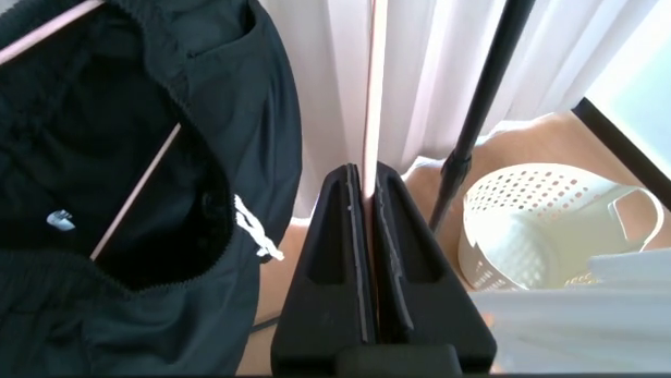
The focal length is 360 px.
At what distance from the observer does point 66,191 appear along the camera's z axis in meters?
0.249

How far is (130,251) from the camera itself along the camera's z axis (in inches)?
11.64

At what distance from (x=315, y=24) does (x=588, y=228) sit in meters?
0.964

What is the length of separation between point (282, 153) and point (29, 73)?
27.8 centimetres

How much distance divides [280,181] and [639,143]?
1.422 meters

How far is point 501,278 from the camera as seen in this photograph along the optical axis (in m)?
0.910

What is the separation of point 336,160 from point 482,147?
68.6 cm

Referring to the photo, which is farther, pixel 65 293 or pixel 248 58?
pixel 248 58

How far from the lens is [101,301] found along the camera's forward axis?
256 millimetres

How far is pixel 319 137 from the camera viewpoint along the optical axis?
1.035 metres

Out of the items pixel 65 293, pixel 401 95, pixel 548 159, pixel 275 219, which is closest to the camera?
pixel 65 293

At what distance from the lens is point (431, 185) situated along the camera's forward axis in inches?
54.48

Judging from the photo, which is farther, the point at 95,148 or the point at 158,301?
the point at 158,301

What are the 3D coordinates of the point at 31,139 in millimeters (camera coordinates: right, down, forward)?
(-191, -31, 221)

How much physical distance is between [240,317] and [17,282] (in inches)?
12.69

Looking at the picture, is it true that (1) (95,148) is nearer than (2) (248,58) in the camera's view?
Yes

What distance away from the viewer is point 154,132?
299 millimetres

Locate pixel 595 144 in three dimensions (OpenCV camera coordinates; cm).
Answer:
(104.2, -18.0, 142.7)

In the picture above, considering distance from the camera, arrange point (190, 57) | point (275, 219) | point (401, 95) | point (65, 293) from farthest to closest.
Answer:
point (401, 95)
point (275, 219)
point (190, 57)
point (65, 293)

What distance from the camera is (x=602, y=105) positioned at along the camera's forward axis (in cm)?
135.6

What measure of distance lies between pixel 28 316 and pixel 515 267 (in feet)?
4.141

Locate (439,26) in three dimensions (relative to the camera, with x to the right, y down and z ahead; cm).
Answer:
(24.5, -38.3, 84.2)

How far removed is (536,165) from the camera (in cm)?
104.8
